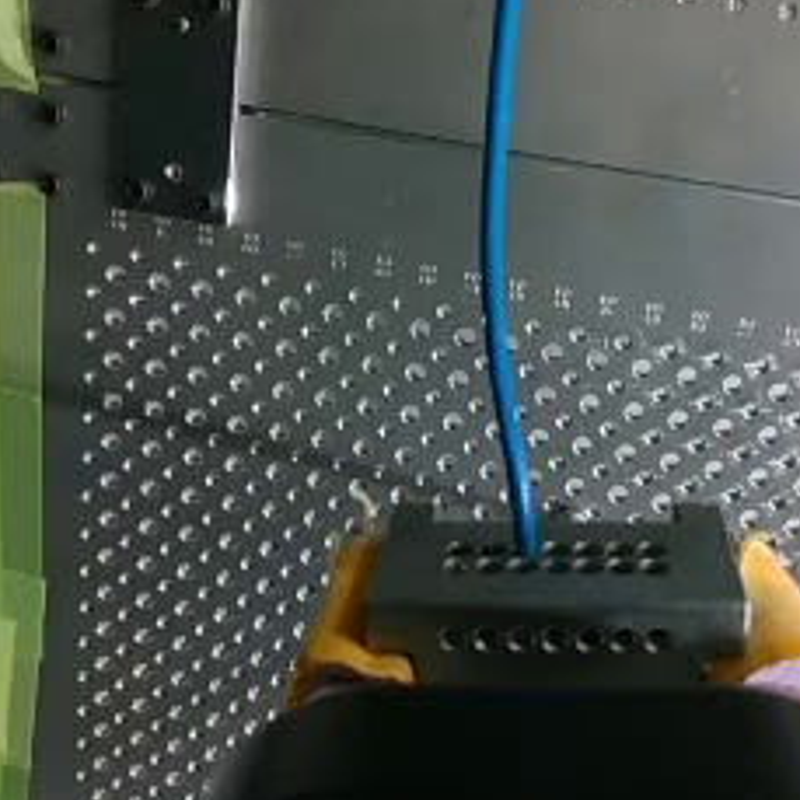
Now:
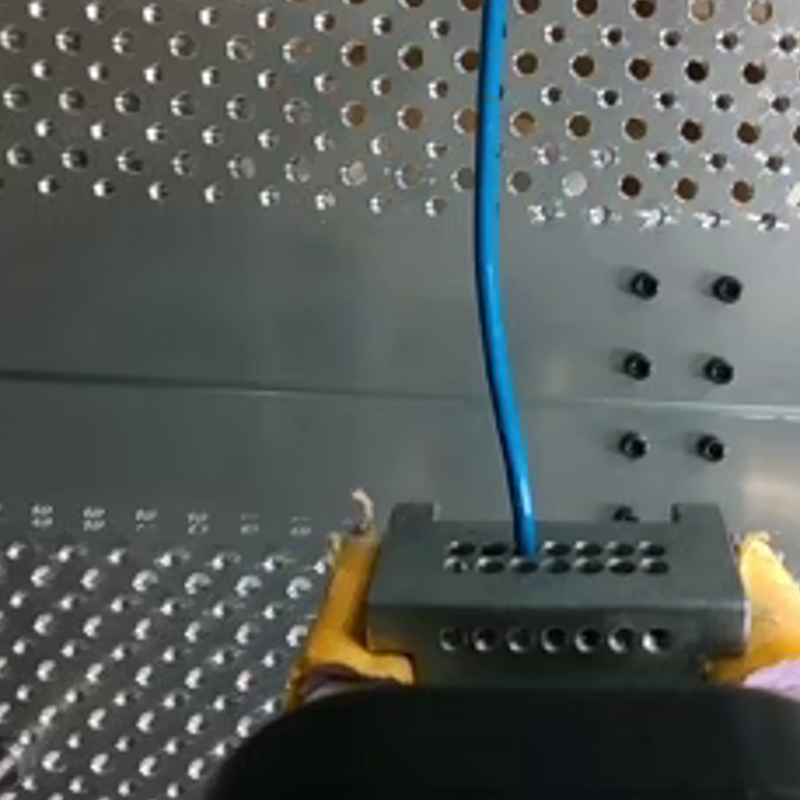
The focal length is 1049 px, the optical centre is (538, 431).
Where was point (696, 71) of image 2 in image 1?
out of view
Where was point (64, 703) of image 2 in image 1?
[631, 485]
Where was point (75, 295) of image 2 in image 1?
[736, 110]
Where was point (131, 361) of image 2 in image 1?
[771, 178]
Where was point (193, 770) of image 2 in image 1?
hidden
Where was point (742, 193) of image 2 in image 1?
out of view
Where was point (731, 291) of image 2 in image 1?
out of view
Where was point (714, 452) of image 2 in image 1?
out of view
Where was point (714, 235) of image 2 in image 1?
out of view
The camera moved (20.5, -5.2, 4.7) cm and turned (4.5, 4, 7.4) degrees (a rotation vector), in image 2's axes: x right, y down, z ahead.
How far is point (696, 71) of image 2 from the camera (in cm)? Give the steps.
Match in image 1: out of view, so can't triangulate
Estimated depth ≈ 37.2 cm
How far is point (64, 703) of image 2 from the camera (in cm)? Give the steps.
Match in image 1: (631, 485)
Lens distortion: small
Corrected for the turn = (631, 485) rotated by (-4.5, -4, -7.4) degrees = (570, 560)
Parallax in x = 570 - 64 = 506 px
Pixels from centre = 570 - 538 = 32 px
Depth = (focal length × move right - pixels from centre × move ahead) / parallax = (1049 × 20.5 - 32 × 4.7) / 506 = (21504.5 - 150.4) / 506 = 21354.1 / 506 = 42.2 cm
